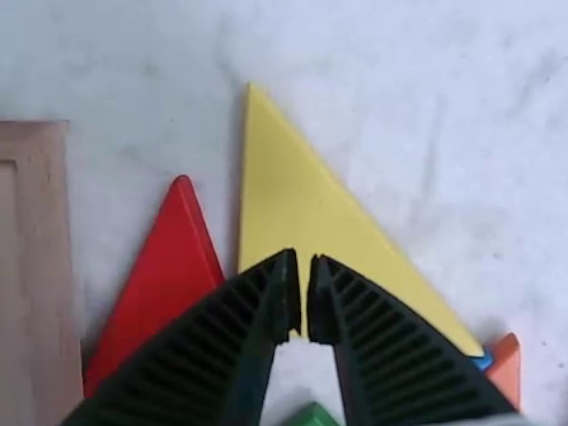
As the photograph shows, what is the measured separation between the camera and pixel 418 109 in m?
0.155

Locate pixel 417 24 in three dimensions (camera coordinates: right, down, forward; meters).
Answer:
(0.036, -0.051, 0.152)

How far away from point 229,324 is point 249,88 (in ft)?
0.243

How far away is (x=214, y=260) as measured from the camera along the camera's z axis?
0.166 m

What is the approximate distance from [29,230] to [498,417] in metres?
0.144

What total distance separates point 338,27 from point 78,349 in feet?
0.398

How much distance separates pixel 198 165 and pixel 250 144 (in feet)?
0.066

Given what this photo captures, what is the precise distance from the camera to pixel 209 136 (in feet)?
0.542

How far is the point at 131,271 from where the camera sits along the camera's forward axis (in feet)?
0.546

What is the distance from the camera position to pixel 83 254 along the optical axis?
0.177m

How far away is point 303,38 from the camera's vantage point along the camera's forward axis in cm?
15.7

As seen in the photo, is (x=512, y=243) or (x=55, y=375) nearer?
(x=512, y=243)

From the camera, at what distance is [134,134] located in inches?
6.62

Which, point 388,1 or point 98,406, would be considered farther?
point 388,1

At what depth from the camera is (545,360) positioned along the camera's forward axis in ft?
0.526

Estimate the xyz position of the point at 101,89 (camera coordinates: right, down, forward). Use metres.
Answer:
(-0.052, -0.035, 0.168)

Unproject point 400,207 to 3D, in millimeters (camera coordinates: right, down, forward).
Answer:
(33, -1, 160)

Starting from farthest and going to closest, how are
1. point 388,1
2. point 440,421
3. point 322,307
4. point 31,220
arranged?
1. point 31,220
2. point 388,1
3. point 322,307
4. point 440,421

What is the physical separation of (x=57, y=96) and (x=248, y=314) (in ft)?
0.320

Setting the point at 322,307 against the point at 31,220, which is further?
the point at 31,220

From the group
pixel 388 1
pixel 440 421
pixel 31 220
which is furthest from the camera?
pixel 31 220

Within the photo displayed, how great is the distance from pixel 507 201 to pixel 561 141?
21 mm

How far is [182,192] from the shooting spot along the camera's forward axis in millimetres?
160
